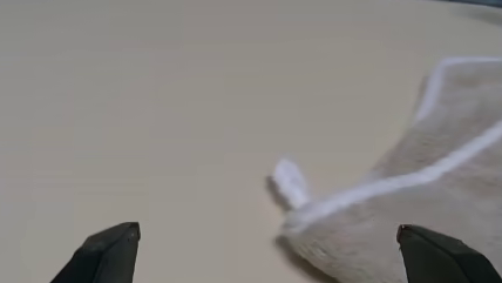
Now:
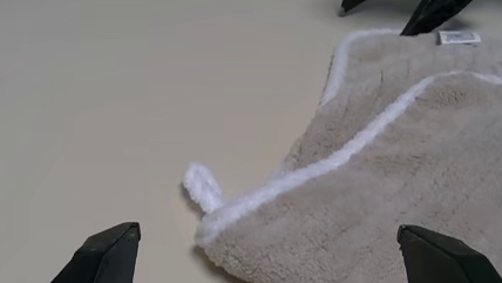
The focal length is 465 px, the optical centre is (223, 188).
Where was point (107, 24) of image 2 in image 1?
[203, 26]
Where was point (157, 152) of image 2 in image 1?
[246, 145]
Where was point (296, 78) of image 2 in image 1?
[388, 93]
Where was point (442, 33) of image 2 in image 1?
out of view
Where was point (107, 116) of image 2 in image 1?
[199, 108]
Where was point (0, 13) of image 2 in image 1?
[104, 8]
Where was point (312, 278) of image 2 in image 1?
[399, 282]
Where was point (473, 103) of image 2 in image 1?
out of view
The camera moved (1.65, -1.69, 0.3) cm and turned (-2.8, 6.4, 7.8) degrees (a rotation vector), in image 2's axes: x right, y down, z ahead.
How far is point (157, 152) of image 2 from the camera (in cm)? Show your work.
Match in image 1: (246, 145)
Lens distortion: small
With the camera's turn undone = (246, 145) rotated by (2.8, -6.4, -7.8) degrees = (186, 123)
Shift in x = 186 - 157 = 29 px
Pixels from centre = 186 - 223 = -37 px
Depth = (focal length · move right - pixels from centre · move ahead) / shift = (465 · 1.65 - (-37) · 0.3) / 29 = (767.25 - (-11.1)) / 29 = 778.35 / 29 = 26.8 cm
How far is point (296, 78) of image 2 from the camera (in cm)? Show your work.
Match in image 1: (388, 93)
Lens distortion: small
With the camera's turn undone = (388, 93) rotated by (2.8, -6.4, -7.8) degrees = (318, 55)
Shift in y = 55 - 78 = -23 px
Pixels from centre = 55 - 188 = -133 px
Depth = (focal length · move down - pixels from centre · move ahead) / shift = (465 · (-1.69) - (-133) · 0.3) / (-23) = (-785.85 - (-39.9)) / (-23) = -745.95 / (-23) = 32.4 cm
